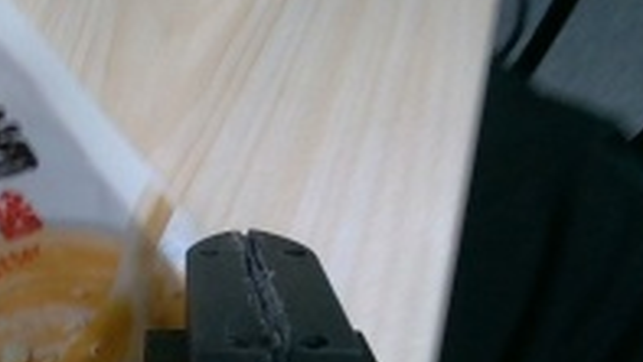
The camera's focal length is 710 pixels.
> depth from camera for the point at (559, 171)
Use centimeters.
I'd estimate 26.3 centimeters.
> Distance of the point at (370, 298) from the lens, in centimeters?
Depth: 13.8 centimeters.
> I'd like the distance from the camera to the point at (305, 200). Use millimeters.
143 millimeters.
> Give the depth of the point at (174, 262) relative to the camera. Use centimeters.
Its depth is about 11.9 centimeters.
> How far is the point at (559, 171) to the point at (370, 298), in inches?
Roughly 5.7 inches in a straight line.
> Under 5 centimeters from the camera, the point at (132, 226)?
no
